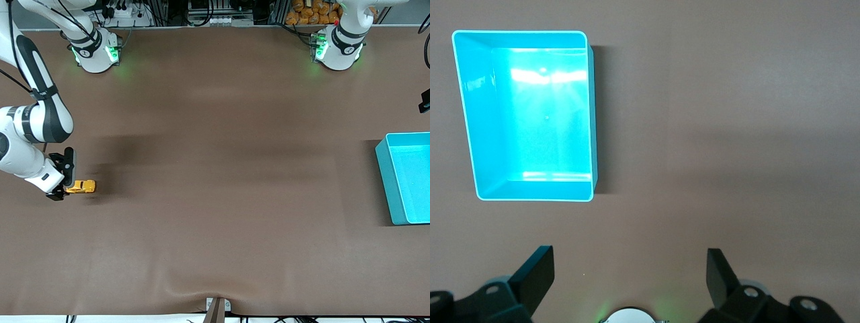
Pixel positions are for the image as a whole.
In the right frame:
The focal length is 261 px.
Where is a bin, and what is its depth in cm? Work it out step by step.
Location: (592, 121)
Edge pixels: (522, 31), (528, 200)
Size in pixels = sqrt((528 - 522)^2 + (200 - 31)^2) = 169 px
True size ≈ 32.2 cm
Distance = focal length * true size / size in pixels = 261 * 32.2 / 169 = 49.7 cm
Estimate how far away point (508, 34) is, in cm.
46.5
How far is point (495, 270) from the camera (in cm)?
68.3
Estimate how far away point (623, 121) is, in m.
0.590
